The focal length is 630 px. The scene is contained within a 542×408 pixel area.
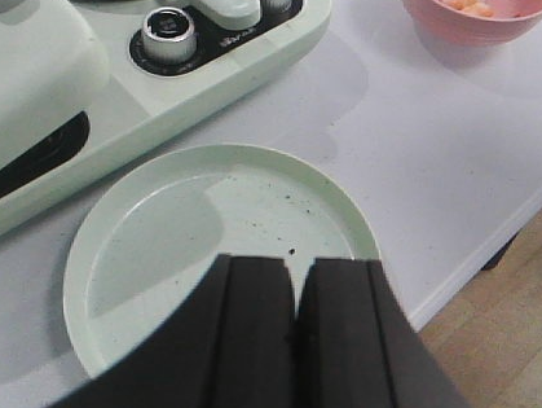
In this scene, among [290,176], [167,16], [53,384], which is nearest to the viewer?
[53,384]

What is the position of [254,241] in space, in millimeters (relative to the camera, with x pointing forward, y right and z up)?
(409, -11, -24)

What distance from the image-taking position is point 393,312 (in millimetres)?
97

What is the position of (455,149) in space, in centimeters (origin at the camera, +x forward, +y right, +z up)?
(46.8, 13.8, 4.1)

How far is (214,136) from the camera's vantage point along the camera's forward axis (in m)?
0.46

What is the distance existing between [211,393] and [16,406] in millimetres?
317

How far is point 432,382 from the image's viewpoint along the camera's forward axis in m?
0.08

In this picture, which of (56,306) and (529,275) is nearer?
(56,306)

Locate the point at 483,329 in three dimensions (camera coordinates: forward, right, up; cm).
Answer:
(124.7, 41.5, -24.4)

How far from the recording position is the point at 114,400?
0.07 meters

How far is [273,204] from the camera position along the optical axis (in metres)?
0.42

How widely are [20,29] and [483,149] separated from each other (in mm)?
325

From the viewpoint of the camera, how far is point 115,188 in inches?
15.79

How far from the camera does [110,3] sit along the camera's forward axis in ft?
1.43

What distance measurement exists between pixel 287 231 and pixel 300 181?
37 mm

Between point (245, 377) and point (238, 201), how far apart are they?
13.50 inches

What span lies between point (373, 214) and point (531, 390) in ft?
3.05

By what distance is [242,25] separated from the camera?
0.38 m

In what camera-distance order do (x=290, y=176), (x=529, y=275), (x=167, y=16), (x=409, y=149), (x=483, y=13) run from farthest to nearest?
(x=529, y=275) → (x=483, y=13) → (x=409, y=149) → (x=290, y=176) → (x=167, y=16)

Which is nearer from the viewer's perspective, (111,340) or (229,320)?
(229,320)

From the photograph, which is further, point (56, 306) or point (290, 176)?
point (290, 176)

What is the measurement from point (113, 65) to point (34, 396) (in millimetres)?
199

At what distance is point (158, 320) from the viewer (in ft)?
1.24
